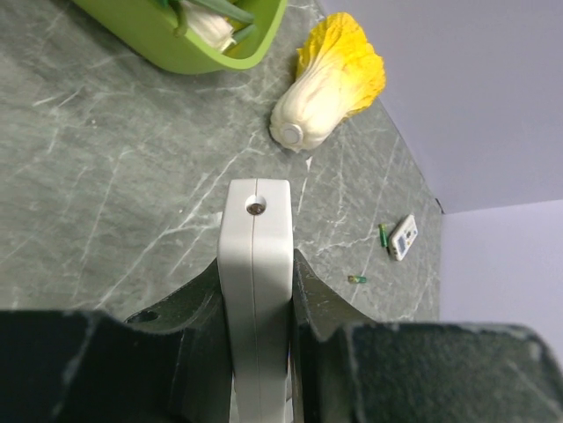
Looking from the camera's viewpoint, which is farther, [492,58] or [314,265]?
[492,58]

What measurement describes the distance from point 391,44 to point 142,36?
1.750 ft

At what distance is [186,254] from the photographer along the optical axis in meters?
0.317

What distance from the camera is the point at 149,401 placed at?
0.159ft

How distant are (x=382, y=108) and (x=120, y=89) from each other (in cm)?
59.4

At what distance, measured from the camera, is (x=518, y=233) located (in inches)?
34.57

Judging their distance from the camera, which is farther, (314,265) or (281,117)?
(314,265)

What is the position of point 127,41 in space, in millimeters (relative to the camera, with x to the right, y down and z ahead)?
(-127, -143, 285)

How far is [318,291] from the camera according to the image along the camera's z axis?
9.8 centimetres

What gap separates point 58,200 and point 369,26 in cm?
60.9

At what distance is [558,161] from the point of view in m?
0.771

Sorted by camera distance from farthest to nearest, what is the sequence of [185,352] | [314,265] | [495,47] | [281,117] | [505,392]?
1. [495,47]
2. [314,265]
3. [281,117]
4. [185,352]
5. [505,392]

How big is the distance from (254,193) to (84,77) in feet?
0.794

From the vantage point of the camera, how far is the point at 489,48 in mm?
607

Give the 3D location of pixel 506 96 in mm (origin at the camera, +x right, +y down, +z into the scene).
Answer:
(449, -233, 677)

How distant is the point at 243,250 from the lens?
0.286 feet

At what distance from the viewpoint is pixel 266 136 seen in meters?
0.429

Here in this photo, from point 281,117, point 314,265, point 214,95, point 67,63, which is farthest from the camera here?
point 314,265

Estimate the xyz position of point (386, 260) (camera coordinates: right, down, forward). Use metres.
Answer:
(0.202, 0.089, 0.655)

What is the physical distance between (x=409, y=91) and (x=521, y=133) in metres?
0.262

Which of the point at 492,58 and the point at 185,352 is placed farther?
the point at 492,58

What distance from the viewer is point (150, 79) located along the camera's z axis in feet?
1.026

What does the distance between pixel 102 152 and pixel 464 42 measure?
63.6cm
